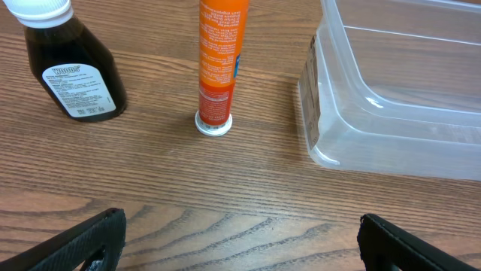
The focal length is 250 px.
Could you say whether the container near (389, 82) or the orange tube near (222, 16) is closer to the end effector tips? Use a full sentence. -> When the container near (389, 82) and the orange tube are compared by distance to the fingertips, the closer is the orange tube.
By how much, and which way, is the dark bottle off to the side of the gripper? I need it in meters. Use a full sentence. -> The lateral shift required before the jaws line up with the dark bottle is 0.110 m left.
how far is the dark bottle in front of gripper along the direction its pointing
I need it in meters. Use a full sentence. -> The fingertips would come level with the dark bottle after a forward move of 0.092 m.
Looking at this wrist-camera photo, should the end effector go up or down to be pointed right at the dark bottle? Use a full sentence. -> Pointing the TCP at the dark bottle means moving it in the image up.
